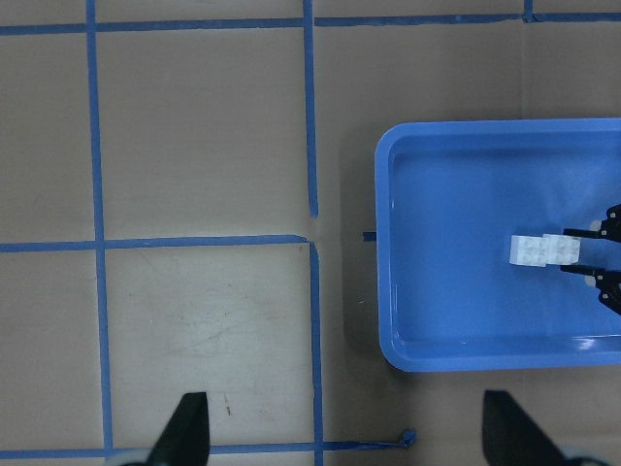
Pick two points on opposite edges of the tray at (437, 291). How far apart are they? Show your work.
Real size ≈ 26.3 cm
Edges: (497, 121), (502, 369)
Size in pixels = √((502 - 497)² + (369 - 121)²) = 248 px
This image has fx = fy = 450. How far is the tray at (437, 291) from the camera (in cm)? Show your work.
Distance = focal length × real size / size in pixels = 450 × 26.3 / 248 = 47.7 cm
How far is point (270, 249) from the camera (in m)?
0.508
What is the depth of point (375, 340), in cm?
51.3
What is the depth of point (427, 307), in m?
0.511
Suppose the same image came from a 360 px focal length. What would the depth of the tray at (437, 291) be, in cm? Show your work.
Distance = focal length × real size / size in pixels = 360 × 26.3 / 248 = 38.2 cm
